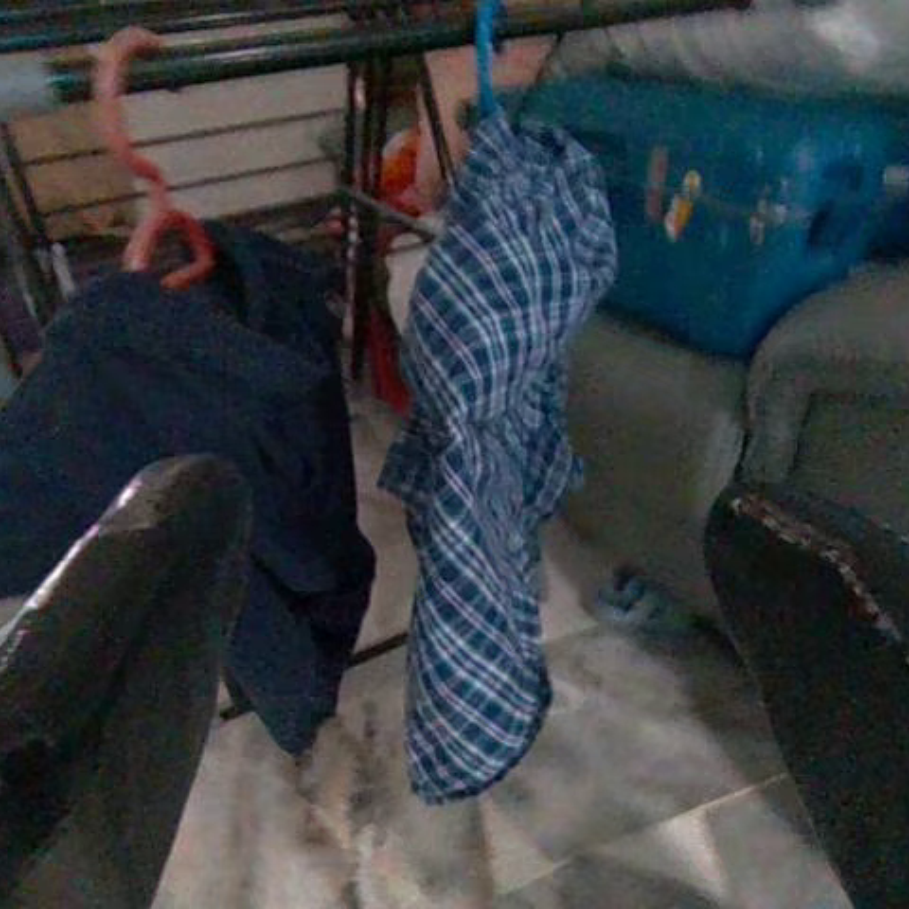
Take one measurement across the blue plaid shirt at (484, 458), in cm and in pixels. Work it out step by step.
Actual span ≈ 41.9 cm
Opposite edges: (432, 804), (535, 124)
Span in the image = √((535 - 432)² + (804 - 124)²) = 688 px
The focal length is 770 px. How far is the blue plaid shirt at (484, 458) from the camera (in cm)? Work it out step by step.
Depth = focal length · actual span / span in the image = 770 · 41.9 / 688 = 46.9 cm
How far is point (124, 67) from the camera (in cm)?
35.9
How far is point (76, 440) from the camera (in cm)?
34.7
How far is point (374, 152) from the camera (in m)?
1.182
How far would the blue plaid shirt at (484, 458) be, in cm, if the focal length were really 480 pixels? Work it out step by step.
Depth = focal length · actual span / span in the image = 480 · 41.9 / 688 = 29.2 cm
